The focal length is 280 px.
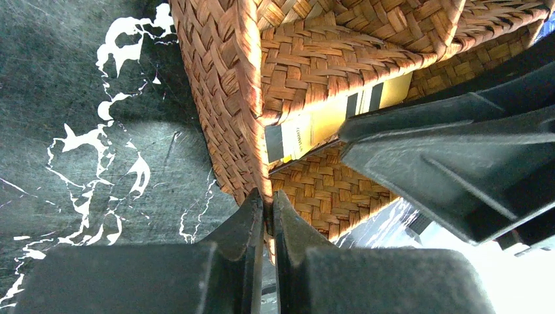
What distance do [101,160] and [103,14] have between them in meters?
0.072

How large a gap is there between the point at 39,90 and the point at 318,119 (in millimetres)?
147

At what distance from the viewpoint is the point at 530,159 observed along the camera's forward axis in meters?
0.117

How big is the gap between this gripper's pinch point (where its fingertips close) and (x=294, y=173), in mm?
61

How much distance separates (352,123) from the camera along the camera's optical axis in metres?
0.155

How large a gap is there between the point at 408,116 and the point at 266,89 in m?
0.080

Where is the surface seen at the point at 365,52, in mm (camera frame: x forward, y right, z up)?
(132, 44, 50)

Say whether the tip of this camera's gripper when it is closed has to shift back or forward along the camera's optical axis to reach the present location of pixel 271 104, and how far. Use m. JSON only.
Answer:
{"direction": "back", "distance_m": 0.045}

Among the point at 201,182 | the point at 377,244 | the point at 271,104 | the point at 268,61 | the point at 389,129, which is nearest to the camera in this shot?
the point at 271,104

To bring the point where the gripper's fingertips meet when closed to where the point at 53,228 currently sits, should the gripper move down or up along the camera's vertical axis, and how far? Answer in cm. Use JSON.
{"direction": "down", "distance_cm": 2.0}

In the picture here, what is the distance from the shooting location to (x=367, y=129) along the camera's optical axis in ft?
0.497

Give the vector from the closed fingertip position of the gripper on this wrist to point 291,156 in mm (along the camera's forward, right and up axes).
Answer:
(48, 16, 20)

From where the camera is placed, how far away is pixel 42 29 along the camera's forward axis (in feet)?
0.353

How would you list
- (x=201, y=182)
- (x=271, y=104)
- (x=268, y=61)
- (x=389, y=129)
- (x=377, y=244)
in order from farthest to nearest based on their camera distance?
1. (x=377, y=244)
2. (x=201, y=182)
3. (x=389, y=129)
4. (x=268, y=61)
5. (x=271, y=104)

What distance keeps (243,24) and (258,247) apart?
0.214ft

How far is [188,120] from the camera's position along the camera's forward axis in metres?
0.165

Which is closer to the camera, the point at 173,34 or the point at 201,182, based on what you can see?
the point at 173,34

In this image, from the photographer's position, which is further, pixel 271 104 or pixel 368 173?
pixel 368 173

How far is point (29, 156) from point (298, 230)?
0.129 m

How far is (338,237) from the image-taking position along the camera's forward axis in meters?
0.178

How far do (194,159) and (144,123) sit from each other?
0.042 meters

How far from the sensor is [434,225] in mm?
618

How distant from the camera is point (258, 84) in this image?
0.294 ft

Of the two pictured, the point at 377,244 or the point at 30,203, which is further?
the point at 377,244

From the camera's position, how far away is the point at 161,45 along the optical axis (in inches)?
5.32

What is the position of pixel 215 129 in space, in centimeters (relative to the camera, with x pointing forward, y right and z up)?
(14.3, -2.9, 1.5)

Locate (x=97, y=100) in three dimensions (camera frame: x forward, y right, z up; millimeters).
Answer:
(132, -82, 28)
